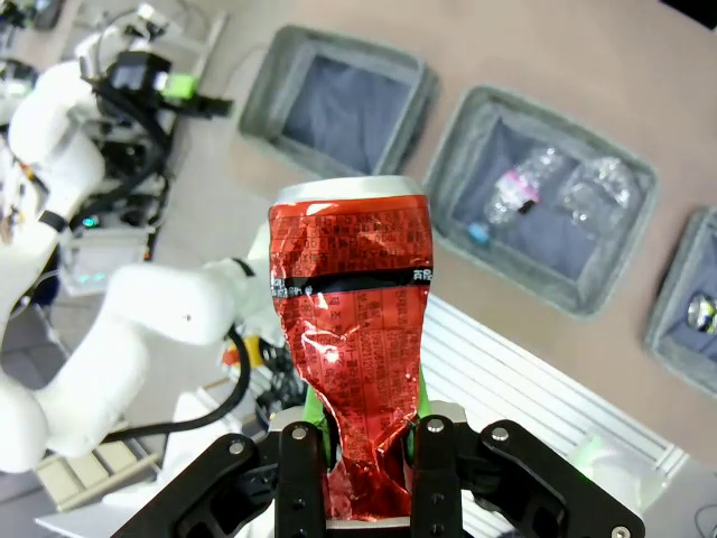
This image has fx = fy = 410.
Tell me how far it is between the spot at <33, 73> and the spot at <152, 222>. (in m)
1.17

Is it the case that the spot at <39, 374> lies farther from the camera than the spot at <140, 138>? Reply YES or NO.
YES

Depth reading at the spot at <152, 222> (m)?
2.25

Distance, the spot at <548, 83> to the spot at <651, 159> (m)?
0.19

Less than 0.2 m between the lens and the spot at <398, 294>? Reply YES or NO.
YES

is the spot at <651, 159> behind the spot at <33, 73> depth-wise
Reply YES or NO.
NO

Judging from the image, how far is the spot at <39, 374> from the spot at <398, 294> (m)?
3.94

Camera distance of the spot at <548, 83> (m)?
0.51

